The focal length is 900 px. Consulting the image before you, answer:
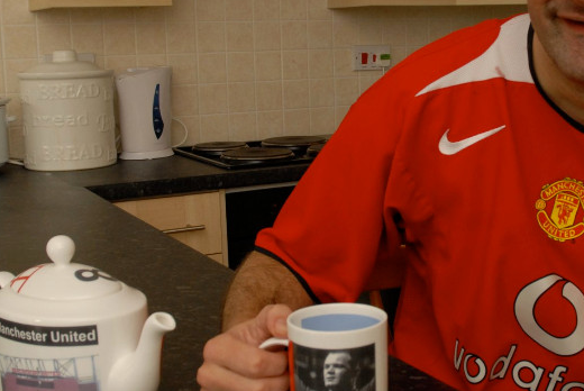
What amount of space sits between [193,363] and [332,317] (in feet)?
0.78

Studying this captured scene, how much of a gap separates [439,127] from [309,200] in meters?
0.21

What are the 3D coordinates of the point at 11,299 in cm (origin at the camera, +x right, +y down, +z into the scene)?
(-24, 9, 80)

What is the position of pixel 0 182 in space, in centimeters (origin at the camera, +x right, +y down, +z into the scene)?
(-74, -3, 239)

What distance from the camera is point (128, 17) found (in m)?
2.83

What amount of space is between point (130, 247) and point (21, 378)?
72 centimetres

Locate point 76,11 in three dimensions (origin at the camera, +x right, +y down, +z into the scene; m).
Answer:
(-0.64, -0.55, 2.76)

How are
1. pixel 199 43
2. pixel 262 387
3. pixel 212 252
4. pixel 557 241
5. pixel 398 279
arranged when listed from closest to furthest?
pixel 262 387 < pixel 557 241 < pixel 398 279 < pixel 212 252 < pixel 199 43

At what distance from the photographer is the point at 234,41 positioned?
9.84ft

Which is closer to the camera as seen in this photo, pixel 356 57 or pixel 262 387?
pixel 262 387

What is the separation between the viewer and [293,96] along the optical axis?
10.2 ft

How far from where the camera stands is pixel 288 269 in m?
1.20

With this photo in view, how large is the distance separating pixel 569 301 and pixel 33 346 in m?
0.71

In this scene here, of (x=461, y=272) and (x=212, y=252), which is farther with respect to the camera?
(x=212, y=252)

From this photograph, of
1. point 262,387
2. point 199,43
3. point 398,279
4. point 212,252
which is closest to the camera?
point 262,387

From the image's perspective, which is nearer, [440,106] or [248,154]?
[440,106]

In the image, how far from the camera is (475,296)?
3.99ft

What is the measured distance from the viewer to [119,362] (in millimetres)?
780

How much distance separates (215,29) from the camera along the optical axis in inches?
117

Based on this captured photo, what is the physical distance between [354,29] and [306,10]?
0.64 ft

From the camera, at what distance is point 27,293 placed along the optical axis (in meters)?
0.80

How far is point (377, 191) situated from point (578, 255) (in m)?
0.28

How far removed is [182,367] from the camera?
3.13 feet
